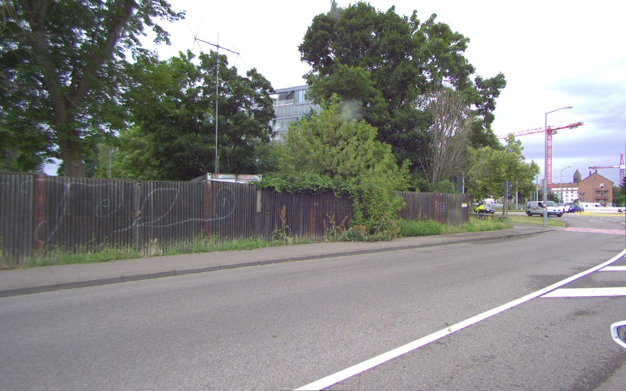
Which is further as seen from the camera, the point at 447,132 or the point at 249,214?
the point at 447,132

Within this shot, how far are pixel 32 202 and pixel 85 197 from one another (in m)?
1.02

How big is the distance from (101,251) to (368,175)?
9.72 m

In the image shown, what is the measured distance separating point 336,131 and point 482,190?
3238 centimetres

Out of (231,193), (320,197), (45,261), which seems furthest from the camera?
(320,197)

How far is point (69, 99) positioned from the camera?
520 inches

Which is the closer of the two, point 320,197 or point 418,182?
point 320,197

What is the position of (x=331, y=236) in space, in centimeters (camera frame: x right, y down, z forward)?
(61, 141, 1219)

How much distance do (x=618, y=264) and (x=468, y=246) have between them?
3.94 meters

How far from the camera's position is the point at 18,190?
289 inches

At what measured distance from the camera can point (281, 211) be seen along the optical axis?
36.6 feet

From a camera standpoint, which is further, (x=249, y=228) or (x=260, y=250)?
(x=249, y=228)

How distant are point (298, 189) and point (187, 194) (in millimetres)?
3799

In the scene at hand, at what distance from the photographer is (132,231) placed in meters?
8.71

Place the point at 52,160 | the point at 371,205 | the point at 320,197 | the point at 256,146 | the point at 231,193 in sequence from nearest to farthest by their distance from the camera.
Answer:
the point at 231,193
the point at 320,197
the point at 371,205
the point at 52,160
the point at 256,146

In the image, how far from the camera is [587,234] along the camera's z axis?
51.8 ft

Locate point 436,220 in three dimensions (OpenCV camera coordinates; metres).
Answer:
(6.16, 1.08, 16.36)

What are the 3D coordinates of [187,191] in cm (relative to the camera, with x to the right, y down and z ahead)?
(-377, -18, 949)

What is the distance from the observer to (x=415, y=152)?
2021 cm

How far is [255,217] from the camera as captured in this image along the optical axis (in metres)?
10.9

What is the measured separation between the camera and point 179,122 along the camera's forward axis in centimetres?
2682

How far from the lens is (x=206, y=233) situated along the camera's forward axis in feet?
32.2

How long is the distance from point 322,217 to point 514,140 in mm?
32116
